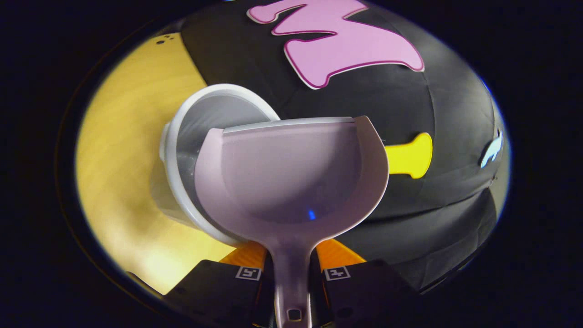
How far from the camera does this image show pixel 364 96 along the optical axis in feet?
1.07

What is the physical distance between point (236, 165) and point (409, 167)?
1.837ft

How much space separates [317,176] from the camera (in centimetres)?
17.3

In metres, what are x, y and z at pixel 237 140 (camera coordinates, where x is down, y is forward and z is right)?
(-0.042, 0.185, -0.074)

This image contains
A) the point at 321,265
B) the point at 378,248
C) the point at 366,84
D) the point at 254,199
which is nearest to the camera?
the point at 321,265

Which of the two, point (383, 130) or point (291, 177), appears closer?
point (291, 177)

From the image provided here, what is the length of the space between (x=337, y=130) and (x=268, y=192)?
12.5 cm

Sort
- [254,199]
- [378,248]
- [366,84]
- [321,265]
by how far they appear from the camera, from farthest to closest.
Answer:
[378,248] → [366,84] → [254,199] → [321,265]

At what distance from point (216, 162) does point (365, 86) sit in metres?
0.41

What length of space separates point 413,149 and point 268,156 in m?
0.48

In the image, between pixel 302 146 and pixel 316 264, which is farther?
pixel 302 146

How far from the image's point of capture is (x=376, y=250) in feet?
1.74

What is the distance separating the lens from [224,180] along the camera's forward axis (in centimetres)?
17.8

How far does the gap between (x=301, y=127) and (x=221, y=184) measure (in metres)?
0.13

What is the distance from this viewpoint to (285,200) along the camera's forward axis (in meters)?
0.17

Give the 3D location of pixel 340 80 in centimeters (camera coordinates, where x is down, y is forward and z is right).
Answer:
(-26.7, 31.2, 13.1)

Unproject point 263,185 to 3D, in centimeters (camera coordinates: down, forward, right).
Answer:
(2.4, 17.4, -3.5)

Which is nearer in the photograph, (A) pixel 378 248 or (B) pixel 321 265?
(B) pixel 321 265

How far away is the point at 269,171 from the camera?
0.586ft

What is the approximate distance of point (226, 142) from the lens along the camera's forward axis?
185mm

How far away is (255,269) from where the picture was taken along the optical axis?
0.07 m

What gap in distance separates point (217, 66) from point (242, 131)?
1.158 ft

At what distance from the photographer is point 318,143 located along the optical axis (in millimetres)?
180
